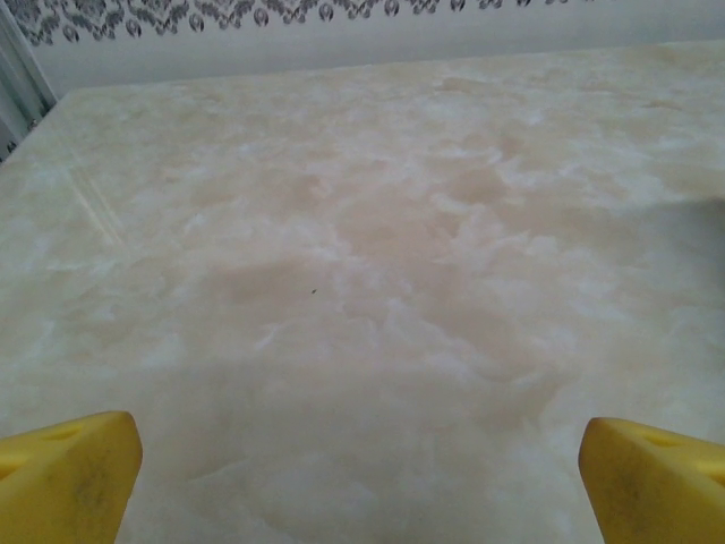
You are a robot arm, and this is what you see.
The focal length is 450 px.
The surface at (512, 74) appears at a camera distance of 385 millimeters.
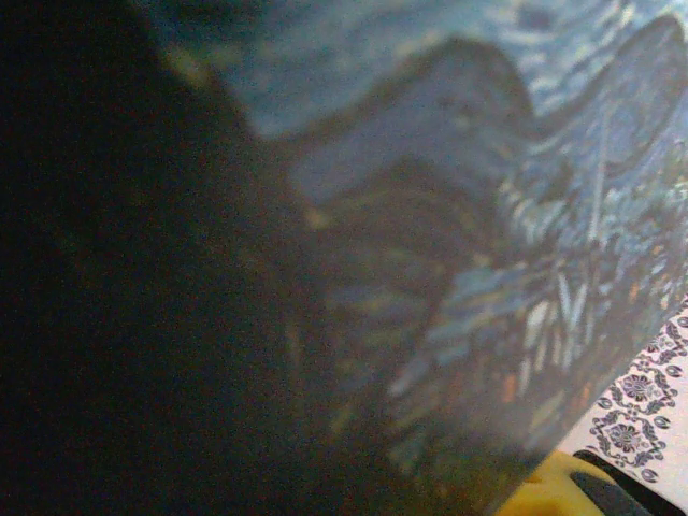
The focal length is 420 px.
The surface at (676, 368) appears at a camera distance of 476 millimeters.
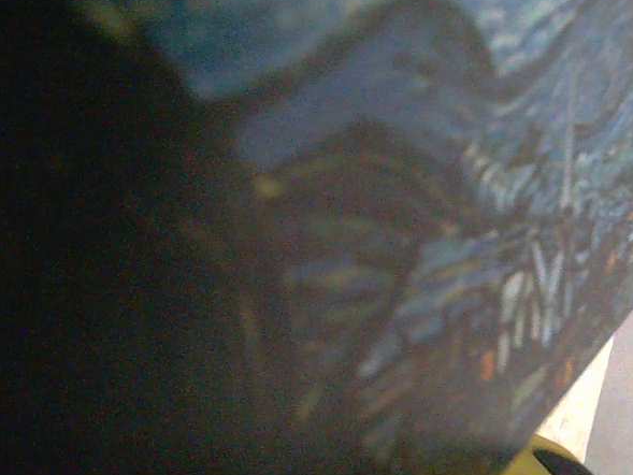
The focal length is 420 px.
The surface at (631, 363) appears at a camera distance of 483 millimeters.
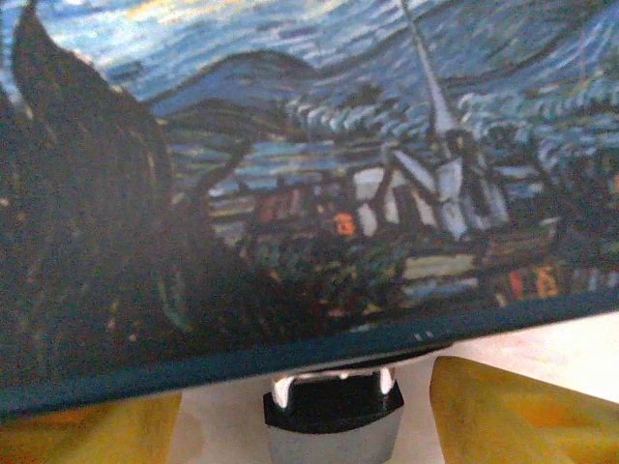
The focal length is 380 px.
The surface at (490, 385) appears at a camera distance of 74 millimeters.
